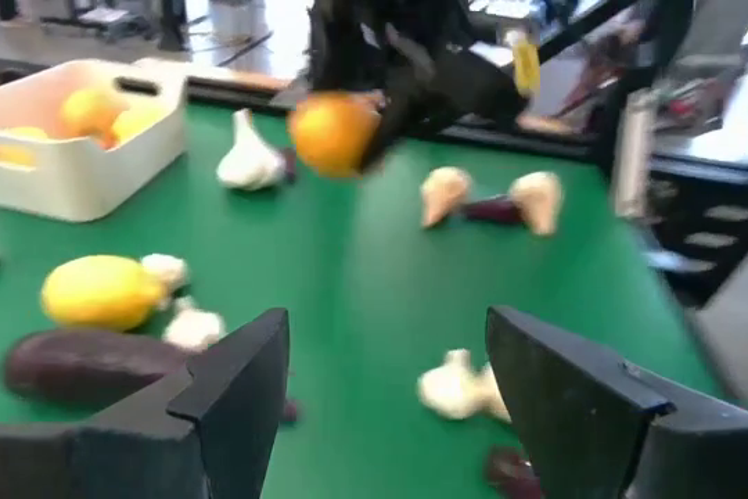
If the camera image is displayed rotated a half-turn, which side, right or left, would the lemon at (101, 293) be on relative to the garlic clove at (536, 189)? right
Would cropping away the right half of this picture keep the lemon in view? yes
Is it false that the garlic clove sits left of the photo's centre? yes
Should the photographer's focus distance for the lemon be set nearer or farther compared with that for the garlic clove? nearer
